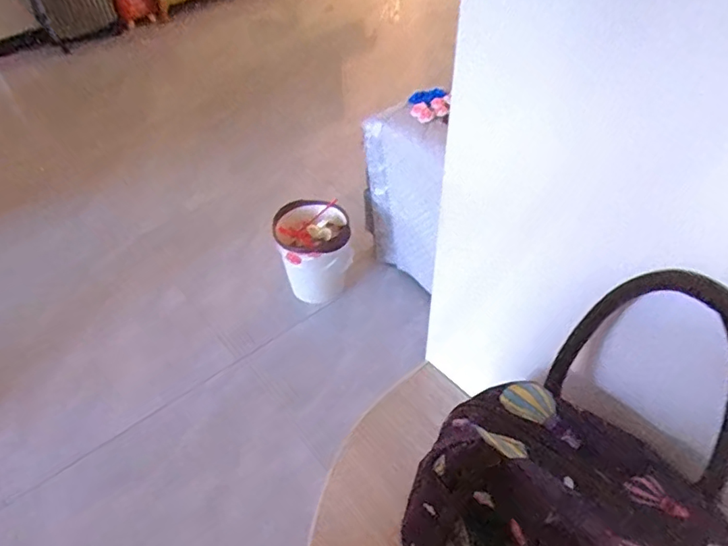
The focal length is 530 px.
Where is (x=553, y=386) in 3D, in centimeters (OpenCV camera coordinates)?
(14.9, 9.0, 42.0)

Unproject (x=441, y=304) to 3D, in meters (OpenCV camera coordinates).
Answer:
(0.084, 0.035, 0.583)

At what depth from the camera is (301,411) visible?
166.2 centimetres

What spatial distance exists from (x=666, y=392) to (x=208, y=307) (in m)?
1.659

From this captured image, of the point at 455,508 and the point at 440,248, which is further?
the point at 440,248

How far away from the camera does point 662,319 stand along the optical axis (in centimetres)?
38.6

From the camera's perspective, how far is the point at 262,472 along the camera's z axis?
60.89 inches

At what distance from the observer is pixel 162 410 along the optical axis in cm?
164.0

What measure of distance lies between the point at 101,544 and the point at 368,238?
1350 millimetres

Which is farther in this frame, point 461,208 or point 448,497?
point 461,208

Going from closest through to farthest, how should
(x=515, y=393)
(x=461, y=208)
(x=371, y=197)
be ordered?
1. (x=515, y=393)
2. (x=461, y=208)
3. (x=371, y=197)

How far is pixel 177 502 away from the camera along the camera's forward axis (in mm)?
1494

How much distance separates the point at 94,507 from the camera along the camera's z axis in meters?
1.459

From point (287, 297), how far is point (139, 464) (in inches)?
27.88

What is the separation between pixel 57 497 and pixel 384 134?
4.766ft

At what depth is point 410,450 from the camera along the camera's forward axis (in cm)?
55.0

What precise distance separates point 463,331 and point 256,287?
1383 millimetres

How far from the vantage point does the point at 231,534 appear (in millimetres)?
1466

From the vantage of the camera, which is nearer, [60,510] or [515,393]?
[515,393]

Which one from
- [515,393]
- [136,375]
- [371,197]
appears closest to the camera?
[515,393]

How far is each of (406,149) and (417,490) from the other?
1424 millimetres

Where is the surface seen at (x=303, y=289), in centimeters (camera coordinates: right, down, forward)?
(-21.1, 5.8, 182.5)

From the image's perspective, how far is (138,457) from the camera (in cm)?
154.2
